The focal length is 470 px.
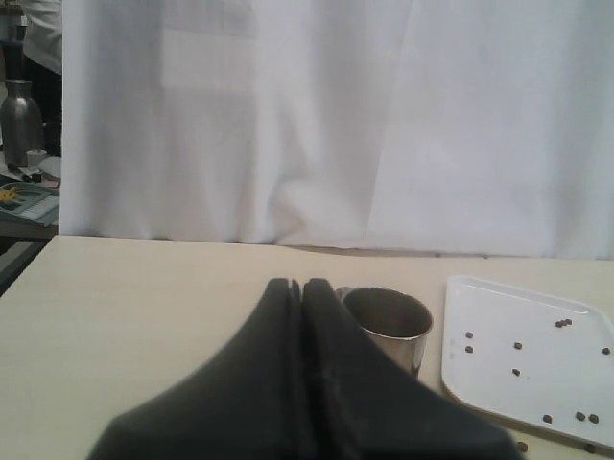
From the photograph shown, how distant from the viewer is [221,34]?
59.2cm

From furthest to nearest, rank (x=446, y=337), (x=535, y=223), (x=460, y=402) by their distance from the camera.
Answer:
(x=535, y=223) → (x=446, y=337) → (x=460, y=402)

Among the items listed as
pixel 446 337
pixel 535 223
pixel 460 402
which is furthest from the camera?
pixel 535 223

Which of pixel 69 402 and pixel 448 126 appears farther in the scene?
pixel 448 126

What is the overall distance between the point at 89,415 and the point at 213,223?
0.339 m

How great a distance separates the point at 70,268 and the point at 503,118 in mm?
616

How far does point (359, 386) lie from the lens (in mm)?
69

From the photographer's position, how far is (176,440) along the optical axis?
51 mm

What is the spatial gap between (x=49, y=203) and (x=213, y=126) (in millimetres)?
328

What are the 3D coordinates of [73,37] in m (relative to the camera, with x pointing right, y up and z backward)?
(-0.280, 0.206, -0.578)

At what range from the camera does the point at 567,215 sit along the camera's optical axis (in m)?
0.749

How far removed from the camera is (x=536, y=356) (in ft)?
1.684

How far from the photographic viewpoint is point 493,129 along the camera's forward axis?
0.684 m

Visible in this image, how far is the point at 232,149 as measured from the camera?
25.44 inches

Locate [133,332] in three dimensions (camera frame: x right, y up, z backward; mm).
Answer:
(-176, -128, -489)

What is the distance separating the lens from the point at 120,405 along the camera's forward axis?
0.396m

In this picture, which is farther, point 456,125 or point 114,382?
point 456,125

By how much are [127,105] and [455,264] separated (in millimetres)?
513

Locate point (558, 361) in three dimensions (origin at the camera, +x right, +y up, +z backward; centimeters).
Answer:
(27.1, -16.4, -51.0)

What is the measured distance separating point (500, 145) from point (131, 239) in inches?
21.71

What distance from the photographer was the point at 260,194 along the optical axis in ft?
2.200

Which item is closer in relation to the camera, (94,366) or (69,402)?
(69,402)

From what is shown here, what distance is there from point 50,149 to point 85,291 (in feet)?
1.864
